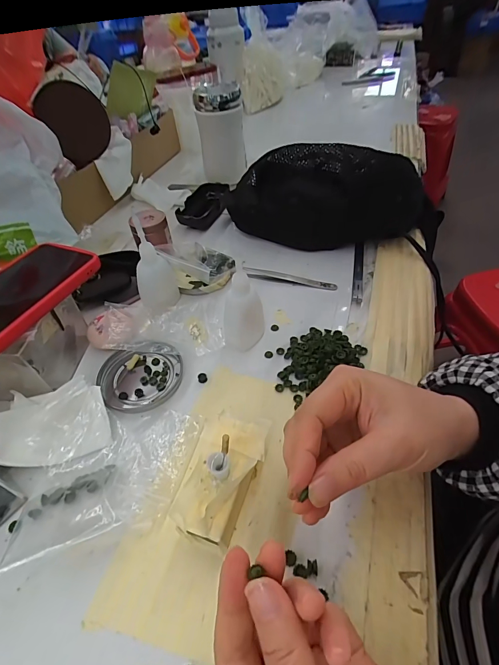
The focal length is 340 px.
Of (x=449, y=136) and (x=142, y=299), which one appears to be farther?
(x=449, y=136)

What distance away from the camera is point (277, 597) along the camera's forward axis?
0.476ft

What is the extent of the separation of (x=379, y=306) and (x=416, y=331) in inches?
1.78

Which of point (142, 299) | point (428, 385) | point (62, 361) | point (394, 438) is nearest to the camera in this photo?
point (394, 438)

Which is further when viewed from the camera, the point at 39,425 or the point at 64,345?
the point at 64,345

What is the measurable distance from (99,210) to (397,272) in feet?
1.552

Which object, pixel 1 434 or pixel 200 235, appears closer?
pixel 1 434

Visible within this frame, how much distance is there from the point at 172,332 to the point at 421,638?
11.83 inches

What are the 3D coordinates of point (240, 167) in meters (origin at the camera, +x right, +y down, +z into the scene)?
(-0.016, -0.289, 0.596)

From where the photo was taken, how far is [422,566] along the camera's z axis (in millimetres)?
214

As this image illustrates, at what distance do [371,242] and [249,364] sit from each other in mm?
248

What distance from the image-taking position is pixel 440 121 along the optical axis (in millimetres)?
1703

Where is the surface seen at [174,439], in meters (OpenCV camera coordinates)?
(-0.060, 0.085, 0.269)

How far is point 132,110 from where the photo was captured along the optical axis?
588 mm

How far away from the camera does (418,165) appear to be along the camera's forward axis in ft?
2.029

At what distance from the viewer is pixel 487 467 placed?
0.235m

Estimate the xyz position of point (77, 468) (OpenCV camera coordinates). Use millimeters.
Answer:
(-135, 107, 267)

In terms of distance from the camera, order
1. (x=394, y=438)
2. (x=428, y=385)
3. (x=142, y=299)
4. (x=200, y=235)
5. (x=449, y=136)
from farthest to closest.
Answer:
(x=449, y=136), (x=200, y=235), (x=142, y=299), (x=428, y=385), (x=394, y=438)

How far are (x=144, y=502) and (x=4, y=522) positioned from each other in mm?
106

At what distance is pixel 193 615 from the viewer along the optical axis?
0.205m

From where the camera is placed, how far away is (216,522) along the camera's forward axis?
0.685ft

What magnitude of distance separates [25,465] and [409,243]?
1.521ft

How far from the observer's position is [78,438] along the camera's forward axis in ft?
0.900
